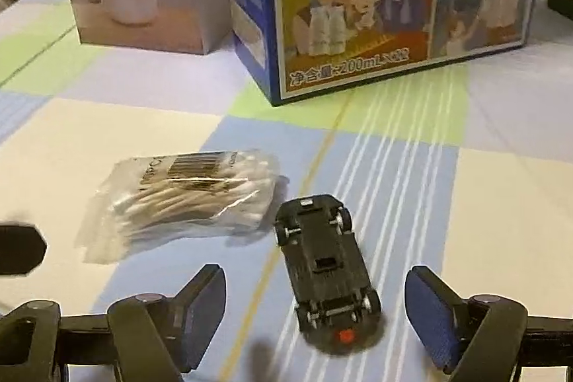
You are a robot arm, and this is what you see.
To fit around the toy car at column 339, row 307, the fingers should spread 1.2 inches.
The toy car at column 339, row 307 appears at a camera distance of 7.3 inches.
